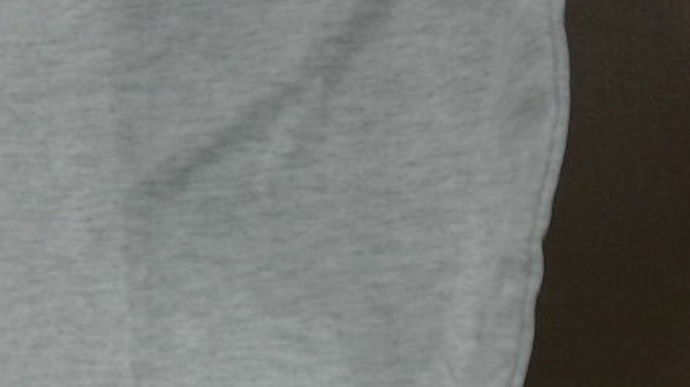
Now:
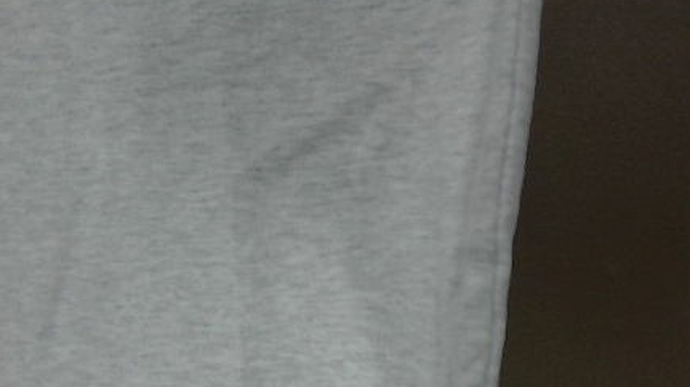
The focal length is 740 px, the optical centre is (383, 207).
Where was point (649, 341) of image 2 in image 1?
[588, 379]
